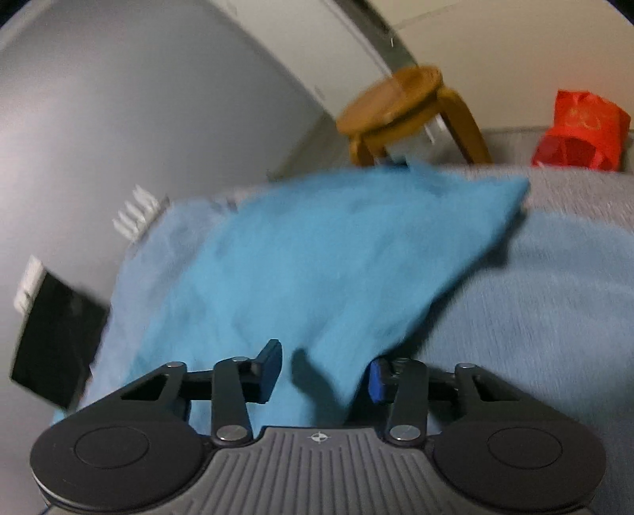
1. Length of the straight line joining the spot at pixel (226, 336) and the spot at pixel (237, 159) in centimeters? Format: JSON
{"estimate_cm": 188}
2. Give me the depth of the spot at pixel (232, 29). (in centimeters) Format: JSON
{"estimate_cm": 157}
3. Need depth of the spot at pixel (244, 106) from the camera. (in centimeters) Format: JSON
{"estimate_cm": 178}
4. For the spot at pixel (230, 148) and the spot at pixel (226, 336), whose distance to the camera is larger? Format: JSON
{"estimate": "spot at pixel (230, 148)"}
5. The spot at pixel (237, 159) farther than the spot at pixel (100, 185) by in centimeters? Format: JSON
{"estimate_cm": 48}
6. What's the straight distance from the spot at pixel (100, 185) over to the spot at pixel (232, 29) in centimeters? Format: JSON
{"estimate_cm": 150}
